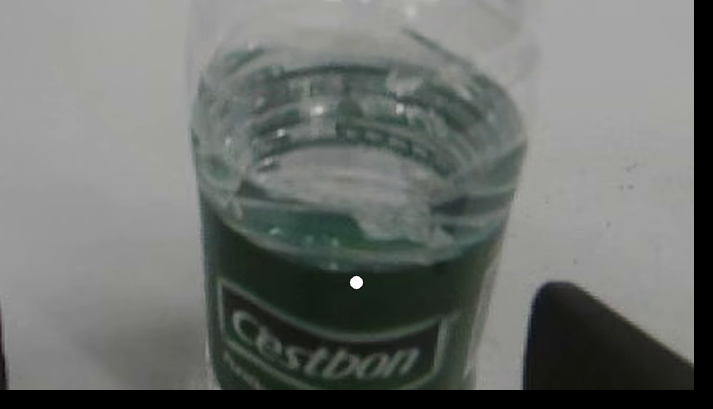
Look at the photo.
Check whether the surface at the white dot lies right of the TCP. Yes
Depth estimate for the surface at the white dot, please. About 13 centimetres
